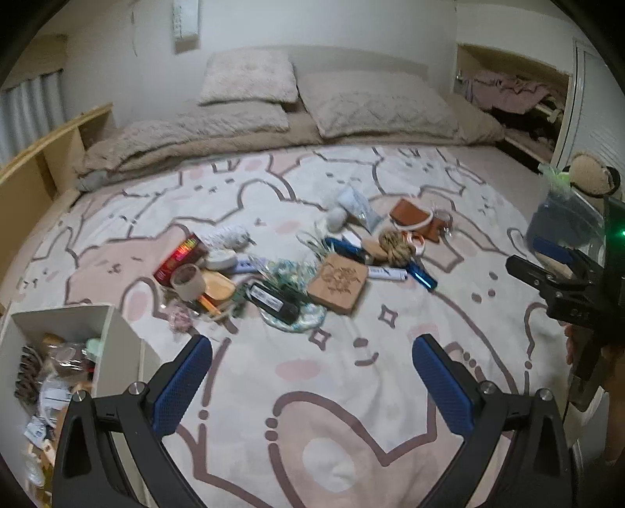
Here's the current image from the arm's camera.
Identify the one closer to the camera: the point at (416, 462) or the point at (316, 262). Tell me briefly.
That's the point at (416, 462).
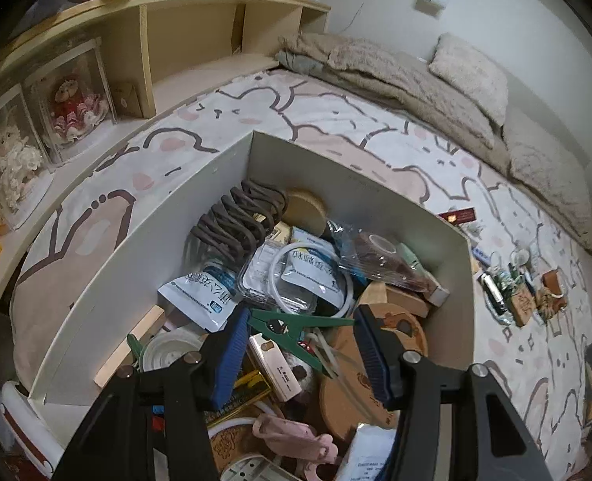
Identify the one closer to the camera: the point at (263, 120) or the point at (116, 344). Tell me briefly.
That's the point at (116, 344).
